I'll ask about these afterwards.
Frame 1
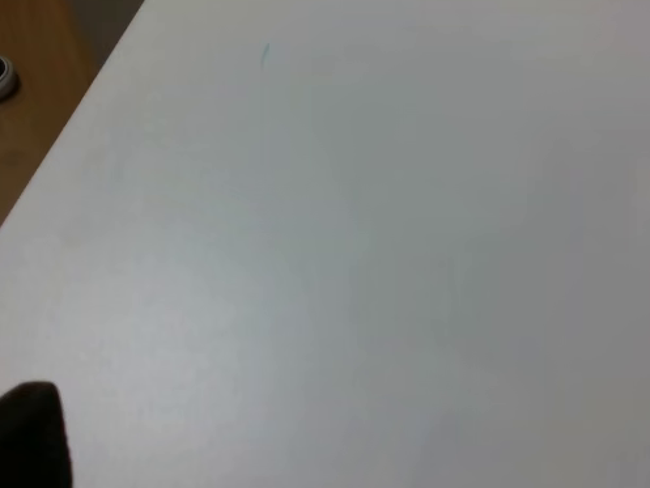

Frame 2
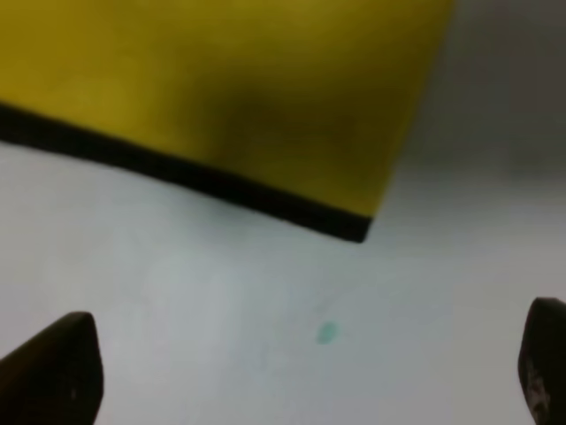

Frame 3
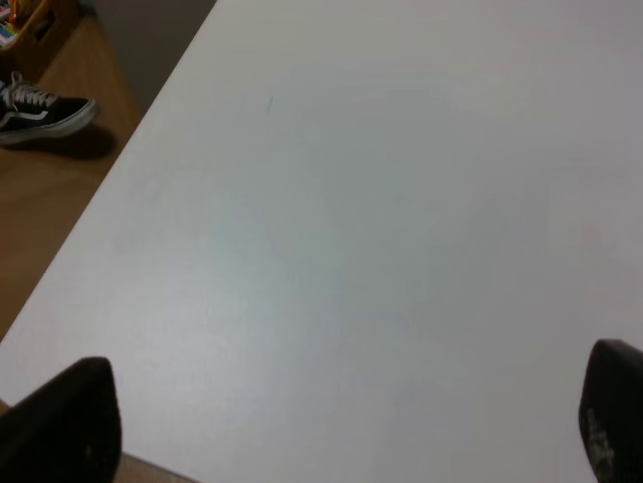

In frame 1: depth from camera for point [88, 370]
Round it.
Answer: 14 inches
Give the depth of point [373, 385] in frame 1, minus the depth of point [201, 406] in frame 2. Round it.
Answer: 6 inches
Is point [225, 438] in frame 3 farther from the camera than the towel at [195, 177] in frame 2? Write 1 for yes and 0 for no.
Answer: 1
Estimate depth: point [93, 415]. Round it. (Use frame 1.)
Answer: 14 inches
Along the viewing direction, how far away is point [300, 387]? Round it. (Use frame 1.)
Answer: 14 inches
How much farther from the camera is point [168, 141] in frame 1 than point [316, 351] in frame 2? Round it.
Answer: 9 inches
